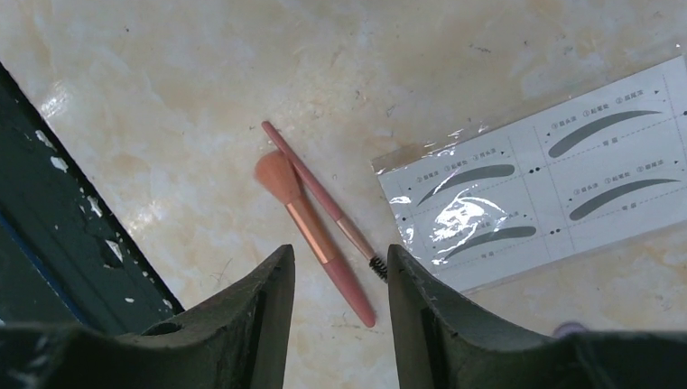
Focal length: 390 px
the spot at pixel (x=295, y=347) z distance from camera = 0.25 metres
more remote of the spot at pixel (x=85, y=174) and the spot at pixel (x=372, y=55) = the spot at pixel (x=85, y=174)
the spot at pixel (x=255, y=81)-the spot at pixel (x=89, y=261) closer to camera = the spot at pixel (x=255, y=81)
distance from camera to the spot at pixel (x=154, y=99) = 0.22 metres
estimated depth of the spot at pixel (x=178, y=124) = 0.22 metres
